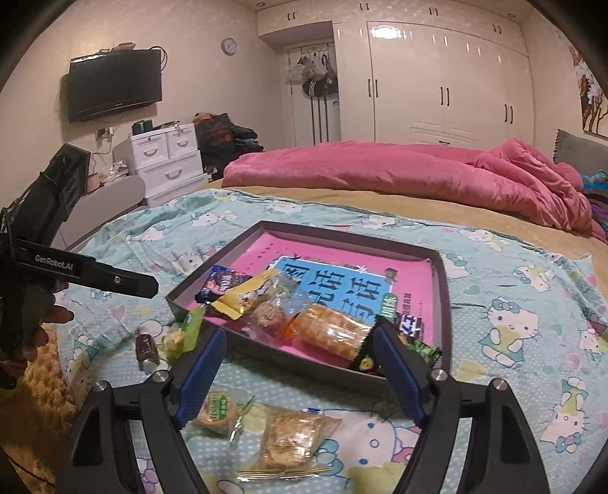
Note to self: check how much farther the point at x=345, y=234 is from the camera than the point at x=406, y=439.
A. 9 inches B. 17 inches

A

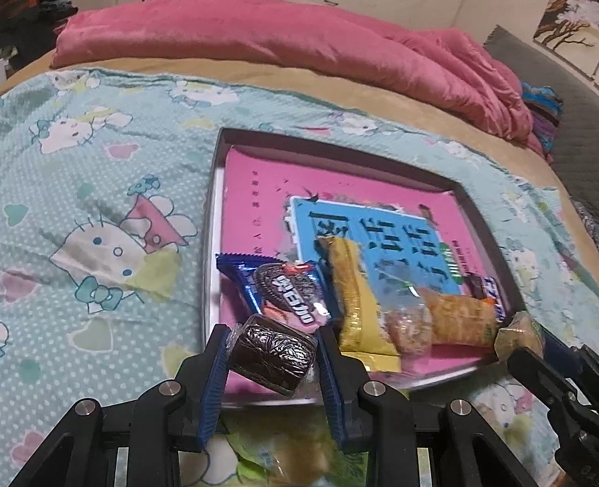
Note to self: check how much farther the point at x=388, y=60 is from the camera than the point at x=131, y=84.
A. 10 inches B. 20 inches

A

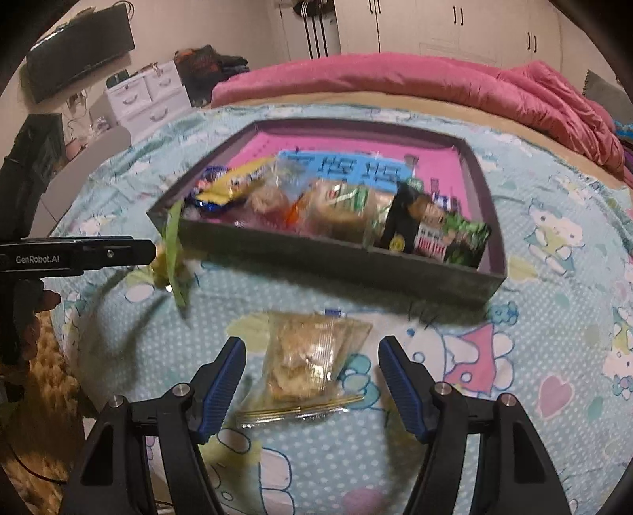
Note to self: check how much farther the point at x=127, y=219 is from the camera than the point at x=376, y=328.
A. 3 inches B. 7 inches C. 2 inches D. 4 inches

D

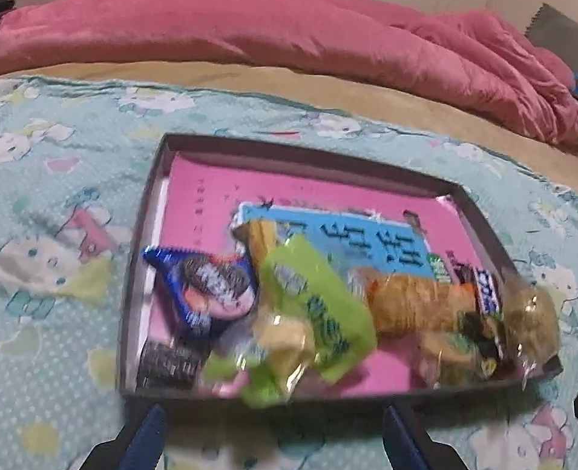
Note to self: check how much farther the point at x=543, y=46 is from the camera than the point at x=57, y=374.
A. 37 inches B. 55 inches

B

